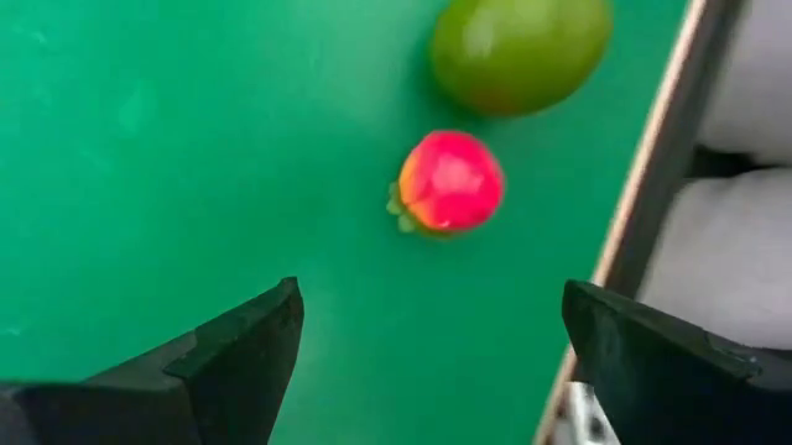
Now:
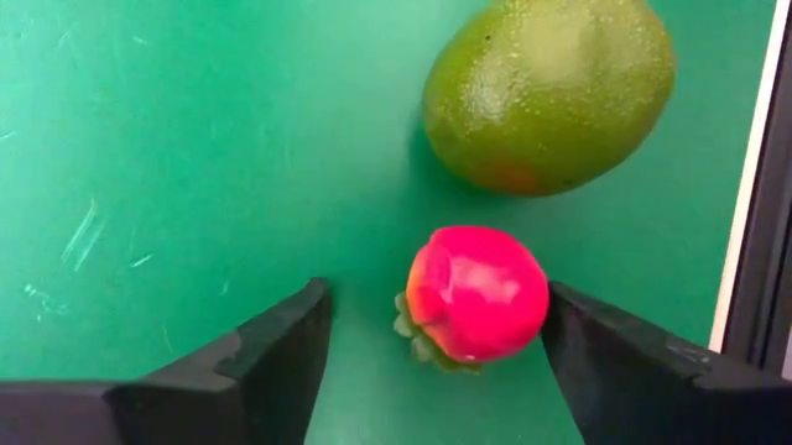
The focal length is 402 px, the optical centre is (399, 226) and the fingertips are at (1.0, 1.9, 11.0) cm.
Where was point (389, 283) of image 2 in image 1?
[386, 178]
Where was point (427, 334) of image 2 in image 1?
[412, 210]
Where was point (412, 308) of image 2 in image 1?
[403, 191]
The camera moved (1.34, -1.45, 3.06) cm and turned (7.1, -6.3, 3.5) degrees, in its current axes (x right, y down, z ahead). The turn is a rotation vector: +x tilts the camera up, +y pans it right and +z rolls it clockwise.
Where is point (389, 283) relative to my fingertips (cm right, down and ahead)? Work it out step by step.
In image 1: (386, 178)
Lens distortion: small
With the camera's turn undone = (386, 178) rotated by (-7.1, 6.3, -3.5) degrees = (429, 228)
Parallax in y = 228 - 283 = -55 px
Pixels from centre = 228 - 226 = 2 px
Depth = (focal length * move down - pixels from centre * move ahead) / parallax = (402 * (-1.45) - 2 * 3.06) / (-55) = (-582.9 - 6.12) / (-55) = -589.02 / (-55) = 10.7 cm
Right of the camera = (x - centre x) * depth / focal length = (389 - 399) * 10.7 / 402 = -0.3 cm
Down from the camera = (y - centre y) * depth / focal length = (283 - 226) * 10.7 / 402 = 1.5 cm
From the fingertips = (right, down, depth) - fingertips = (-0.3, 1.5, 10.7) - (1.0, 1.9, 11.0) = (-1.3, -0.4, -0.3) cm
Is that point where the fingertips would close? yes
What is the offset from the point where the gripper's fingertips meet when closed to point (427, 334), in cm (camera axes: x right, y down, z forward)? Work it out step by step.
In image 1: (412, 210)
Lens distortion: small
With the camera's turn undone = (412, 210) rotated by (-7.1, 6.3, -3.5) degrees = (457, 258)
Parallax in y = 258 - 334 = -76 px
Pixels from centre = 258 - 226 = 32 px
Depth = (focal length * move down - pixels from centre * move ahead) / parallax = (402 * (-1.45) - 32 * 3.06) / (-76) = (-582.9 - 97.92) / (-76) = -680.82 / (-76) = 9.0 cm
Right of the camera = (x - centre x) * depth / focal length = (427 - 399) * 9.0 / 402 = 0.6 cm
Down from the camera = (y - centre y) * depth / focal length = (334 - 226) * 9.0 / 402 = 2.4 cm
From the fingertips = (right, down, depth) - fingertips = (0.6, 2.4, 9.0) - (1.0, 1.9, 11.0) = (-0.4, 0.5, -2.0) cm
Is that point where the fingertips would close? yes
